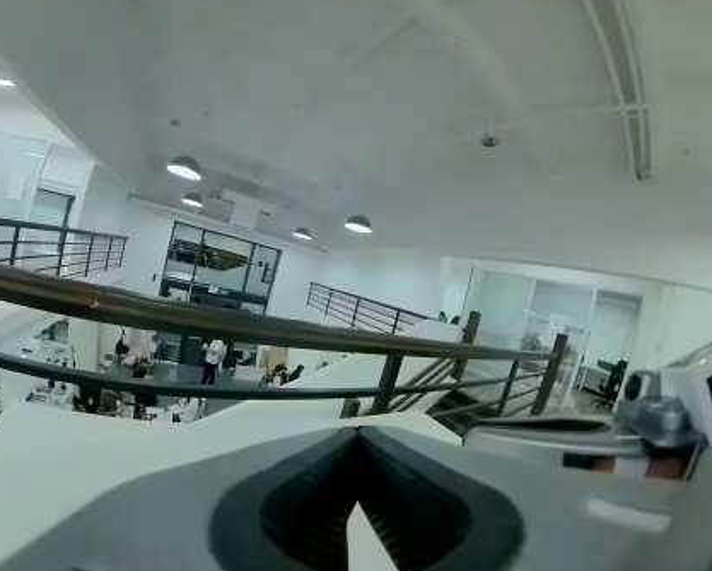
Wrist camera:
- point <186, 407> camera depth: 13.0 feet.
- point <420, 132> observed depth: 11.6 feet.
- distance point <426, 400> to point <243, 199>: 19.7 feet.
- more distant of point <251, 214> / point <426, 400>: Point <251, 214>.
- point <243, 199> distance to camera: 19.8 feet.
